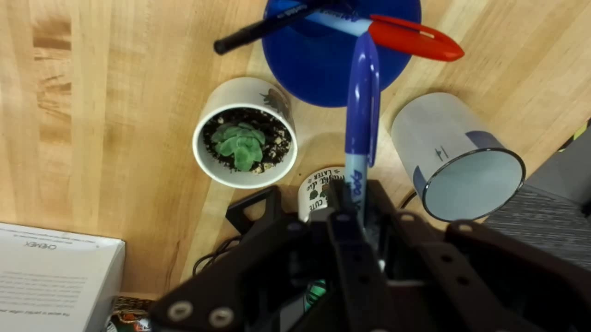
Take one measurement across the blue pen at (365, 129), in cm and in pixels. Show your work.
True size ~ 1.4 cm
Edges: (346, 128), (377, 130)
Size in pixels = sqrt((377 - 346)**2 + (130 - 128)**2) = 31 px
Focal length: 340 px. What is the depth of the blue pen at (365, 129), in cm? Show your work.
Distance = focal length * true size / size in pixels = 340 * 1.4 / 31 = 15.4 cm
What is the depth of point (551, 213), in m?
2.127
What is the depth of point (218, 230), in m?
0.391
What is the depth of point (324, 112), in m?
0.308
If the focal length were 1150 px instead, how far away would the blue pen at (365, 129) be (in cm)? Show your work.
Distance = focal length * true size / size in pixels = 1150 * 1.4 / 31 = 51.9 cm
